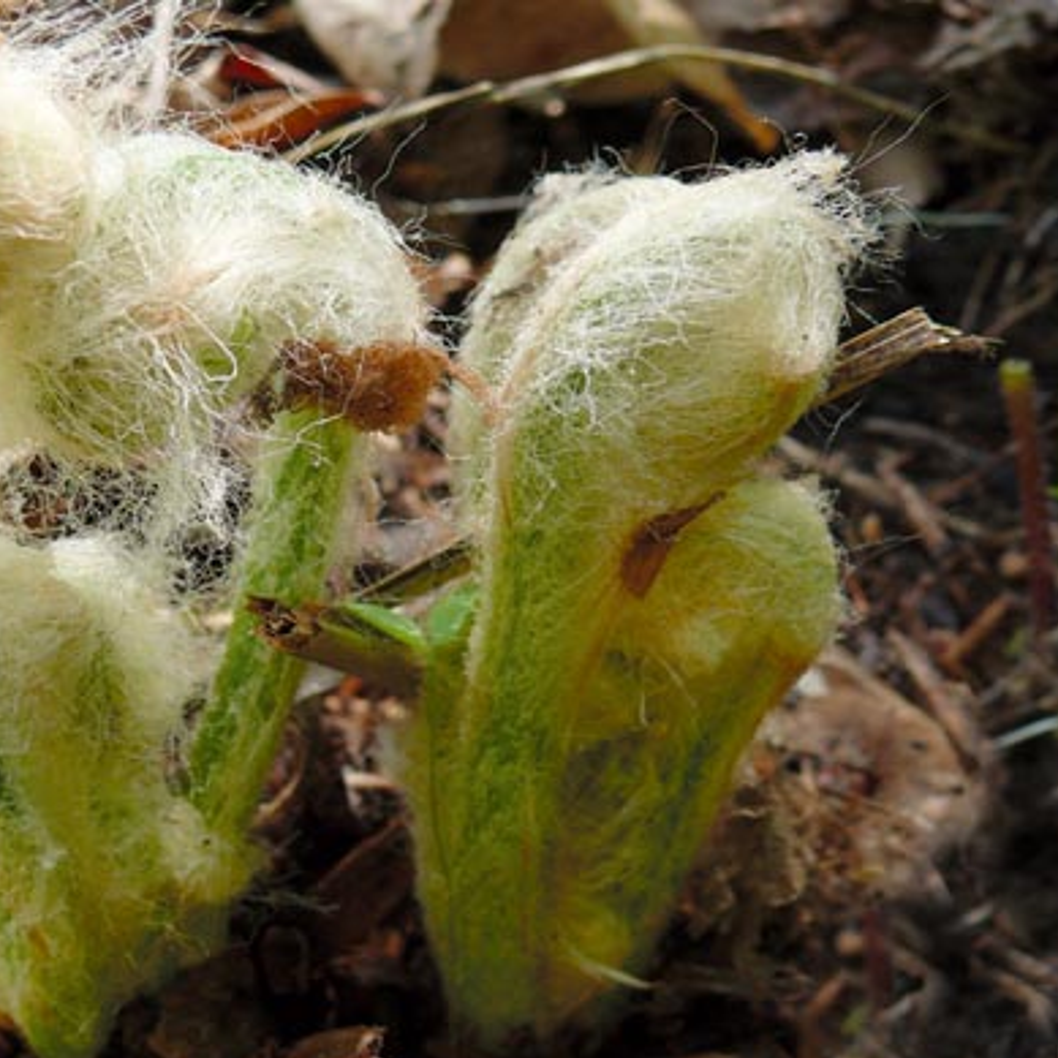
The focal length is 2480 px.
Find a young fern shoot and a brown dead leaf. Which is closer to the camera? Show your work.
Young fern shoot: at (621, 564), depth ≈ 20.2 cm
Brown dead leaf: at (879, 773), depth ≈ 26.5 cm
Compare the depths: 20.2 < 26.5
Closer to the camera: young fern shoot
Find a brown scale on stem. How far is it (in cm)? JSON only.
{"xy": [363, 382], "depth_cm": 19.9}
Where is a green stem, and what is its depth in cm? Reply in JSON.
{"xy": [270, 572], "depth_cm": 21.4}
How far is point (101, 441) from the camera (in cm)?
19.5
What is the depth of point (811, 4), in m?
0.335
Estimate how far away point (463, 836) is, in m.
0.216
